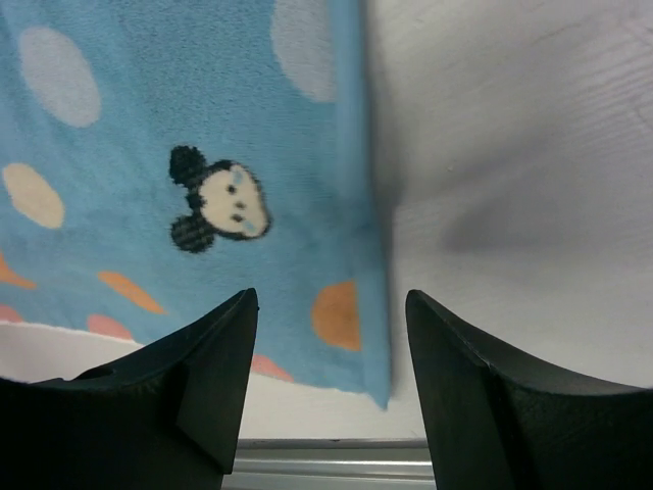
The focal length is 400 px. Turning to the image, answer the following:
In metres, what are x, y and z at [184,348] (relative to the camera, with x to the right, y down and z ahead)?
(-0.034, 0.022, 0.089)

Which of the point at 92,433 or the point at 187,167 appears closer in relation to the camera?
the point at 92,433

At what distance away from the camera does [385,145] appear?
0.147 m

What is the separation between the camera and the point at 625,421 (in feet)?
0.139

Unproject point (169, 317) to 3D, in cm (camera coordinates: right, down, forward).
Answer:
(-10.6, 4.3, 25.8)

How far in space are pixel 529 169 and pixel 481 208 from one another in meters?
0.021

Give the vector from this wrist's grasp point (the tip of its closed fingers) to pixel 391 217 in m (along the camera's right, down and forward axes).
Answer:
(0.024, -0.031, 0.013)

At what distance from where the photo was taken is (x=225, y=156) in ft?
0.574

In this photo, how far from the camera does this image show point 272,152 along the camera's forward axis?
0.166 metres

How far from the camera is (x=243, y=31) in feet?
0.470

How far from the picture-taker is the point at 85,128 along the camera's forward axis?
196 mm

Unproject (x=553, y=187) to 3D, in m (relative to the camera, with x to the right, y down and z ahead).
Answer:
(0.073, -0.021, 0.134)

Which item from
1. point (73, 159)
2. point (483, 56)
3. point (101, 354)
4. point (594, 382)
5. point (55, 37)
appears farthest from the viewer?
point (101, 354)

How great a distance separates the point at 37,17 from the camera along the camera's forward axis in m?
0.172

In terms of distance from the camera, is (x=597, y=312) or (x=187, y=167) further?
(x=187, y=167)

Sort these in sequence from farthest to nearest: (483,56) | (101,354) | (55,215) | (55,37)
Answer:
(101,354) → (55,215) → (55,37) → (483,56)

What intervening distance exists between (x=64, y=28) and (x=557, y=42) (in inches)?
7.52

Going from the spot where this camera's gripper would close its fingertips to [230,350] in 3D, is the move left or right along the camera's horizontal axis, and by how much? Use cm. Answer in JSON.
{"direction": "left", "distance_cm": 2.7}

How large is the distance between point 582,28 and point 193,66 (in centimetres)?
13.4

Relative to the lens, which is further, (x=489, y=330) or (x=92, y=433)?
(x=489, y=330)

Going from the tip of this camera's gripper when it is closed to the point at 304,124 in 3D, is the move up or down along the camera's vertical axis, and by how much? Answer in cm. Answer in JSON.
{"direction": "up", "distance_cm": 6.7}

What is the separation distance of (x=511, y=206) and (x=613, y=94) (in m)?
0.044

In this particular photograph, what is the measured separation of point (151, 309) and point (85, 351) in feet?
0.397

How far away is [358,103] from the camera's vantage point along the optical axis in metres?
0.142

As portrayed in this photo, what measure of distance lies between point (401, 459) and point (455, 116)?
208 millimetres

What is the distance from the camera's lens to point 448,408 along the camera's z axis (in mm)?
95

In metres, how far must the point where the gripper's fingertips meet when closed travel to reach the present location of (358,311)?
0.049
